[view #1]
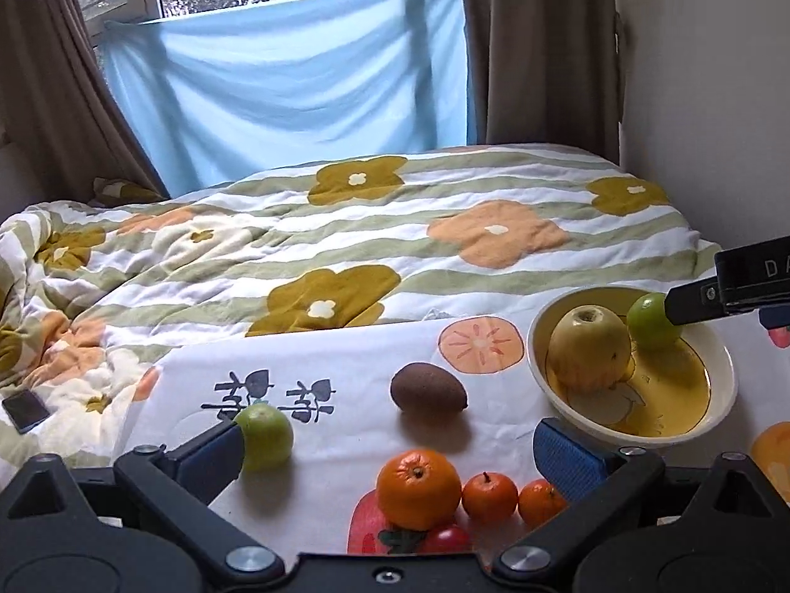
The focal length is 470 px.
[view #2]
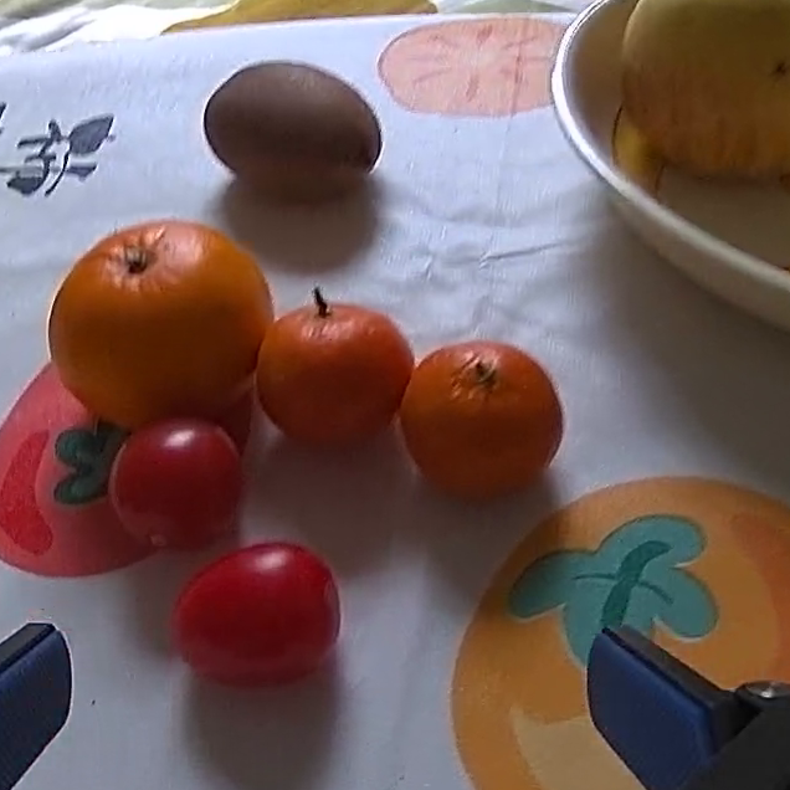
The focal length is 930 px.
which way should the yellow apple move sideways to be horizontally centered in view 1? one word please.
left
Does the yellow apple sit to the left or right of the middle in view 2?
right
